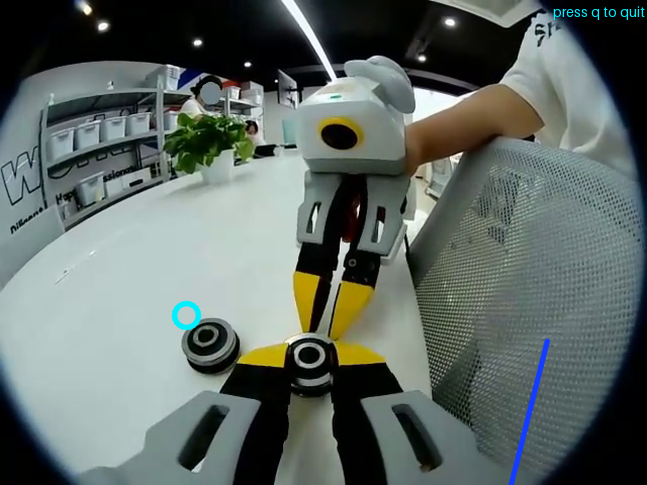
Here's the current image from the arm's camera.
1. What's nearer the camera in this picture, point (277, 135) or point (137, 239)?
point (137, 239)
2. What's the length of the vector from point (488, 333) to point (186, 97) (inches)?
133.6
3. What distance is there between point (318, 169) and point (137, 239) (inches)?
15.7
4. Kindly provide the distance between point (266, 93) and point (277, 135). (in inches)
53.4
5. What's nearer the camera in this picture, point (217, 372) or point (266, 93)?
point (217, 372)
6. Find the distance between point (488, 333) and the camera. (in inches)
4.3
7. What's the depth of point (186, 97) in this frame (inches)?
76.8
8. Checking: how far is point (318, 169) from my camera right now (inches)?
6.2
